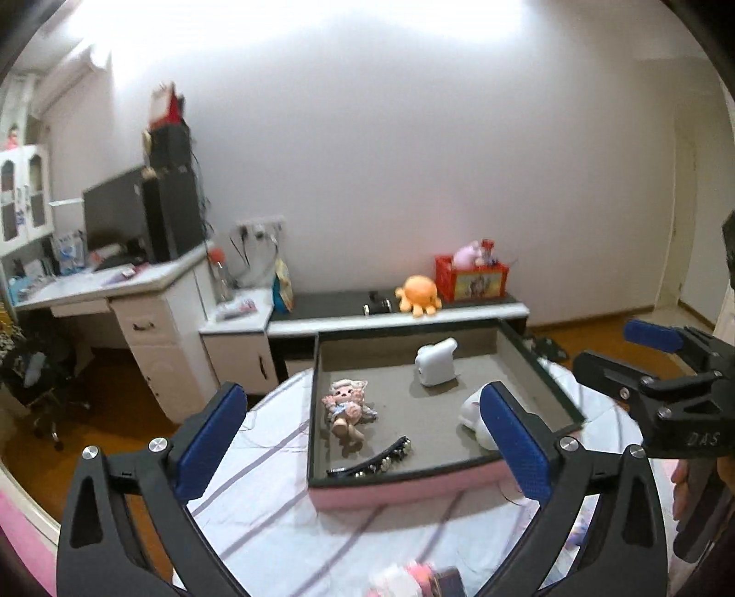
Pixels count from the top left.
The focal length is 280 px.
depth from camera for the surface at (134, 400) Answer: Approximately 1164 mm
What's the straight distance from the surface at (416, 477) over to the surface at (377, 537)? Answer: Approximately 69 mm
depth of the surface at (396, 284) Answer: Approximately 1443 mm
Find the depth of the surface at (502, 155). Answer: Approximately 1187 mm
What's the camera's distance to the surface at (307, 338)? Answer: Approximately 1108 mm
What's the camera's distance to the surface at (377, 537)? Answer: Approximately 181 mm
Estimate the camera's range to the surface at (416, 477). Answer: Approximately 193 mm
